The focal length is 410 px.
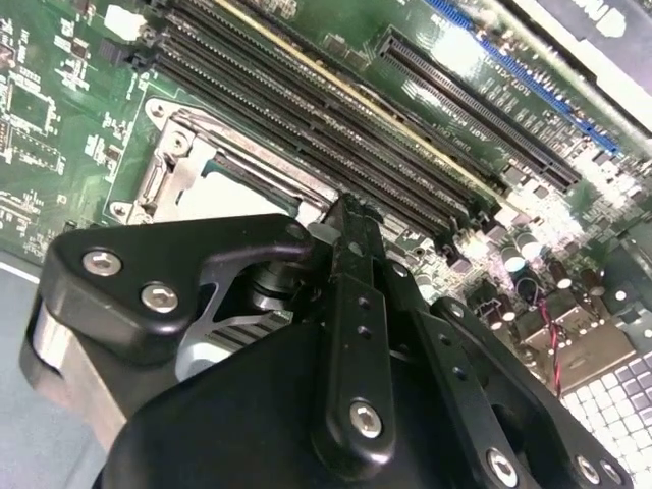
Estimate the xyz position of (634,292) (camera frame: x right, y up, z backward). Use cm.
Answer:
(13.1, -2.1, -16.9)

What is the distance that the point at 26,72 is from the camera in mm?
152

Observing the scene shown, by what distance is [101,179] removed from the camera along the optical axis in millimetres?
177

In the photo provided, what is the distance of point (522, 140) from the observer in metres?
0.142

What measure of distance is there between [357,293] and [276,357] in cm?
2.6

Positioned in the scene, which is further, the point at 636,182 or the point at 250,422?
the point at 636,182

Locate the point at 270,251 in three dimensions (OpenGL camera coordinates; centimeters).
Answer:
(-1.3, -0.2, -10.0)

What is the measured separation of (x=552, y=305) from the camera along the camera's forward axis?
0.616 ft

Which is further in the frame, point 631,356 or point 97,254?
point 631,356

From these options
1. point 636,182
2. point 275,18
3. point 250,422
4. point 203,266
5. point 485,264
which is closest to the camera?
point 250,422

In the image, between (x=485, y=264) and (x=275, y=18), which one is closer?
(x=275, y=18)

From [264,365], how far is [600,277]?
0.176 m

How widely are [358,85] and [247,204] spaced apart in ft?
0.213

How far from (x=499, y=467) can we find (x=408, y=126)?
0.383 ft

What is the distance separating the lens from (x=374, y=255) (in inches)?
5.12

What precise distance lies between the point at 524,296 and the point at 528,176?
0.182ft

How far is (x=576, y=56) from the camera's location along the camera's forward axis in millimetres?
72

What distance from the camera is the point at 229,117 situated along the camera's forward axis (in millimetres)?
154

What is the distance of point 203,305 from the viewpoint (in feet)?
0.299

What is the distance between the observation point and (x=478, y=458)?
6.3 centimetres

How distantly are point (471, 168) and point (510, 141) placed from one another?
0.061 ft

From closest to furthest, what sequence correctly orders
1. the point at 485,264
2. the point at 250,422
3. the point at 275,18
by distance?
the point at 250,422 → the point at 275,18 → the point at 485,264

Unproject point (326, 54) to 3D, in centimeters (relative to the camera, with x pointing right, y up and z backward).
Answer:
(0.1, 6.5, -13.9)
